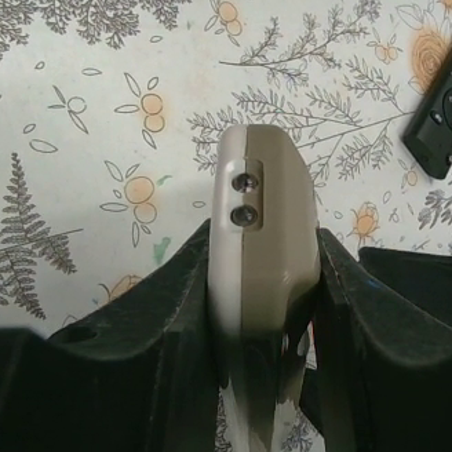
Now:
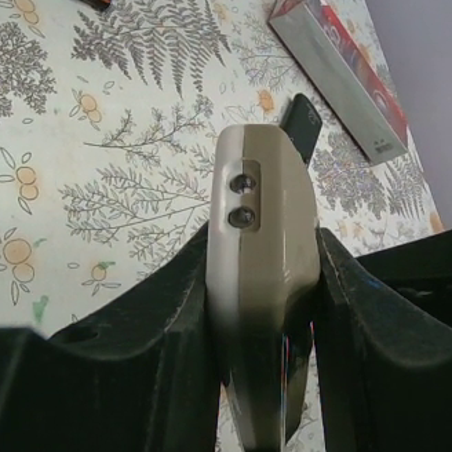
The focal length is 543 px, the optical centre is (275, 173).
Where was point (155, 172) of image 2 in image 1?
[300, 94]
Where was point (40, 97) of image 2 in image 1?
[172, 8]
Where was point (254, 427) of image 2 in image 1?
moved
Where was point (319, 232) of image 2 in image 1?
on the gripper
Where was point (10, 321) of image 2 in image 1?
[130, 264]
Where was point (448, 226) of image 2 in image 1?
out of view
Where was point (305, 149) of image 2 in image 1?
out of view
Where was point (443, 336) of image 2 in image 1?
on the gripper
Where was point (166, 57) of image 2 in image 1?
out of view
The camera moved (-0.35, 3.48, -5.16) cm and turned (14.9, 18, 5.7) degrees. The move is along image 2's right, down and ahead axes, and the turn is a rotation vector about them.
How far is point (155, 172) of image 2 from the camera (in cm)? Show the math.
In image 1: (300, 94)
Lens distortion: small
Corrected for the turn = (300, 94) rotated by (-14.9, -18, -5.7) degrees = (124, 243)
Shift in y = 243 - 172 = 71 px
Pixels from centre = 243 - 173 = 70 px
Depth = (focal length × move down - pixels from centre × move ahead) / shift = (543 × 3.48 - 70 × (-5.16)) / 71 = (1889.64 - (-361.2)) / 71 = 2250.84 / 71 = 31.7 cm
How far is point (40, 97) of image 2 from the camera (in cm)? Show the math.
In image 1: (172, 8)
Lens distortion: small
Corrected for the turn = (172, 8) rotated by (-14.9, -18, -5.7) degrees = (-25, 165)
Shift in y = 165 - 97 = 68 px
Pixels from centre = 165 - 173 = -8 px
Depth = (focal length × move down - pixels from centre × move ahead) / shift = (543 × 3.48 - (-8) × (-5.16)) / 68 = (1889.64 - 41.28) / 68 = 1848.36 / 68 = 27.2 cm
